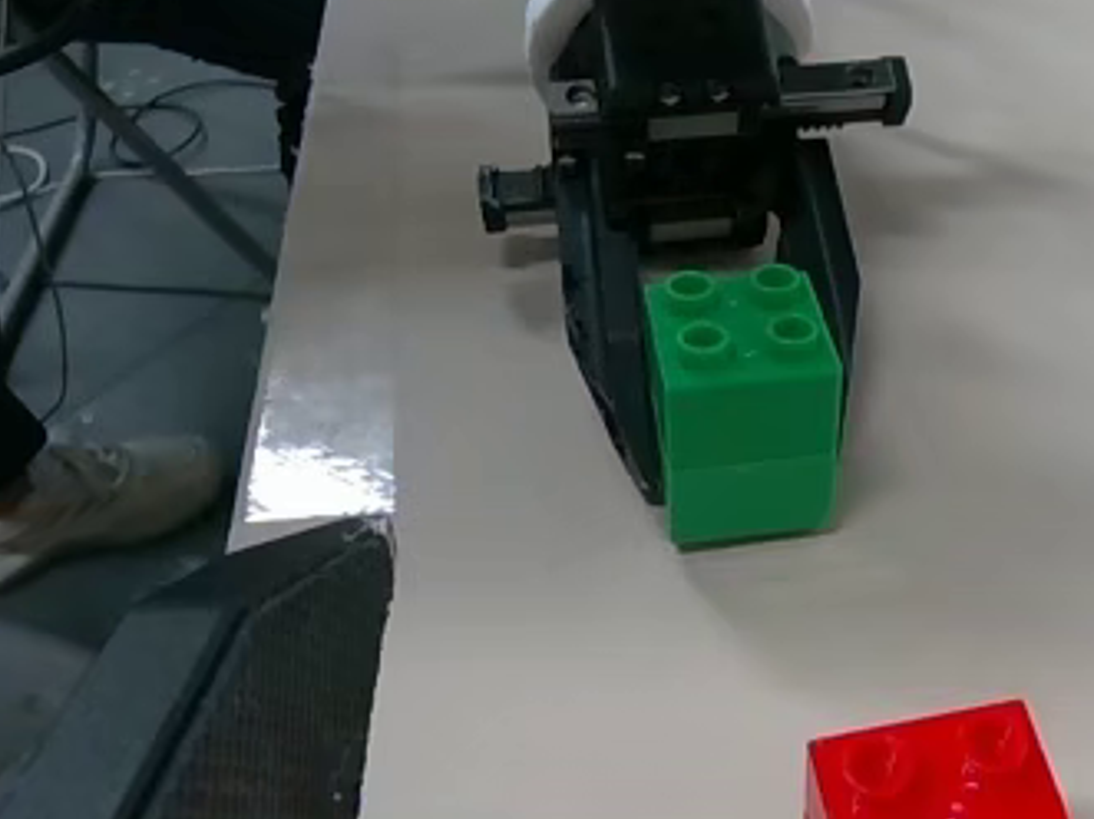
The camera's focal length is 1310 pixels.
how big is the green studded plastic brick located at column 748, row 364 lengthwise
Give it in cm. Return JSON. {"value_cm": 4.7}
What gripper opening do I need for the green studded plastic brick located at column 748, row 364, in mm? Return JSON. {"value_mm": 31}
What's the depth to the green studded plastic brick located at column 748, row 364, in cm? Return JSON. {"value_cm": 21.8}
